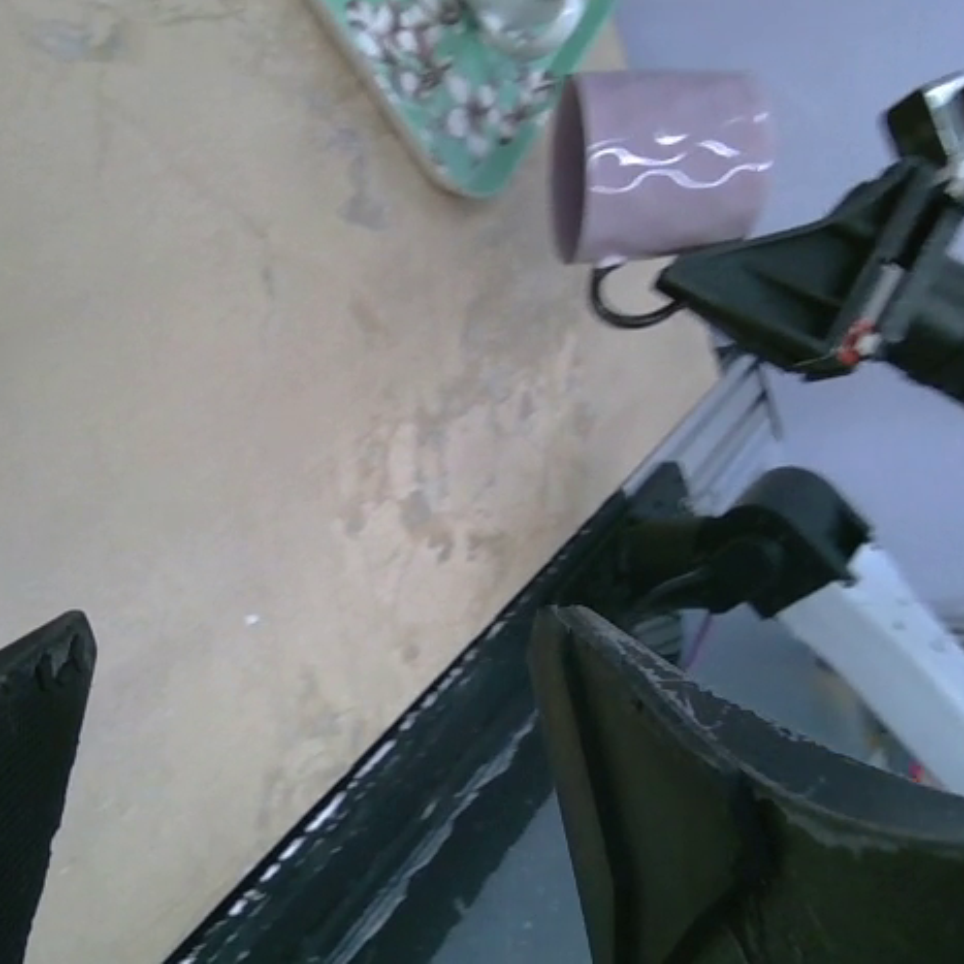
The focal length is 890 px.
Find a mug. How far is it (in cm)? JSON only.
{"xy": [663, 143], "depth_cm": 38.8}
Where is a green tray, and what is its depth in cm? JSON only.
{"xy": [463, 98], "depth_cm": 54.5}
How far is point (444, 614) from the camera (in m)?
0.503
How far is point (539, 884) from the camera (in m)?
0.529
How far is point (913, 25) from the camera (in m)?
0.615
